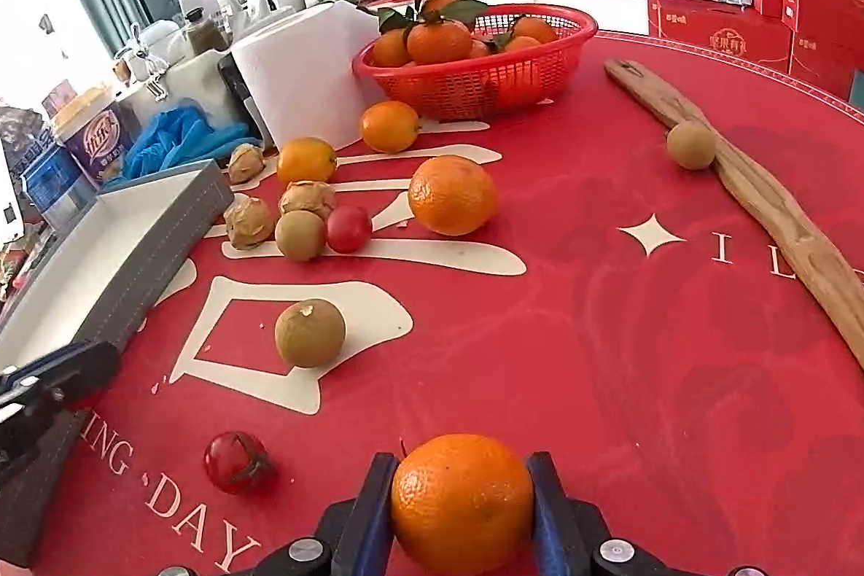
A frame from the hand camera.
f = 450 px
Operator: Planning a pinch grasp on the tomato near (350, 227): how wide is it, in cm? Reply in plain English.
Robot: For the tomato near (350, 227), the width is 2.0 cm.
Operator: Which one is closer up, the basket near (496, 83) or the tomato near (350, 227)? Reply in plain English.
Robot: Of the basket near (496, 83) and the tomato near (350, 227), the shallower in depth is the tomato.
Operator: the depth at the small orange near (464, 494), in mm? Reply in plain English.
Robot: The z-distance from the camera to the small orange near (464, 494) is 94 mm.
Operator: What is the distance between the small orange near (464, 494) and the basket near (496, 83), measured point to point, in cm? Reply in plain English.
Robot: Going straight from the small orange near (464, 494) to the basket near (496, 83) covers 22.5 cm.
